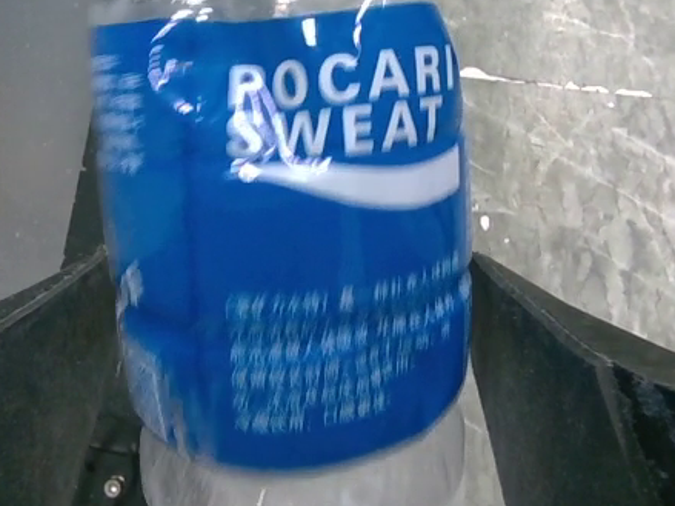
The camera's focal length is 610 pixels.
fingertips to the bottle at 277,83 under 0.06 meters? No
